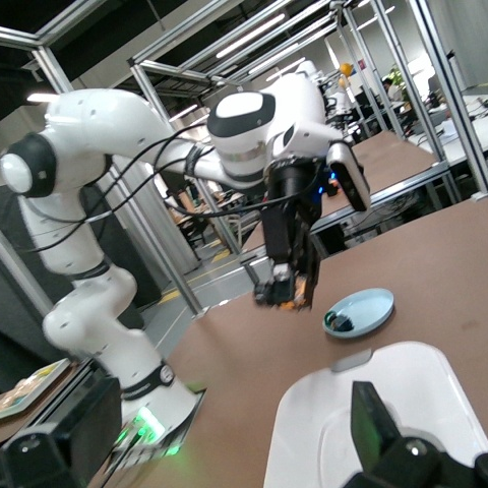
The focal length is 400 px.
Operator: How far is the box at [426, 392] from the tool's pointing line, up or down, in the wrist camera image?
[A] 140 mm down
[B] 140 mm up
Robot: [A]
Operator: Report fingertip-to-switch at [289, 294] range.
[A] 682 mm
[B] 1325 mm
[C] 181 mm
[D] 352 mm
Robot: [D]
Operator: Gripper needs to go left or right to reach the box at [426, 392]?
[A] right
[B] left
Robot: [A]
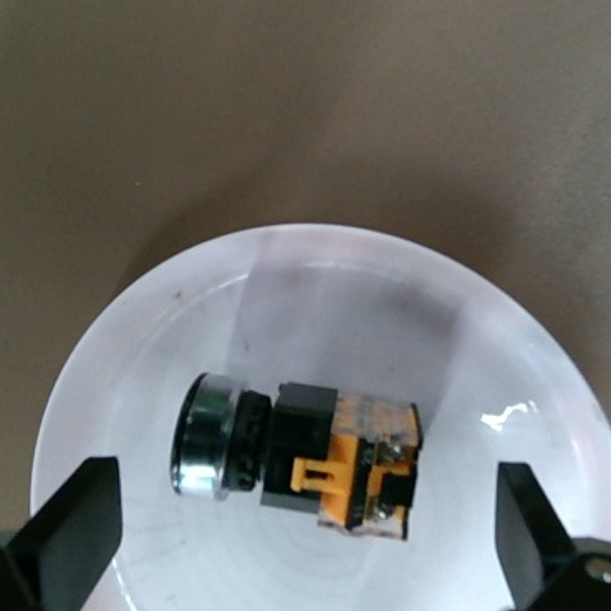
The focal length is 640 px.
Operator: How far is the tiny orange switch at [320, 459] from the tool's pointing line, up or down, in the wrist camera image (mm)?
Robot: 1 mm up.
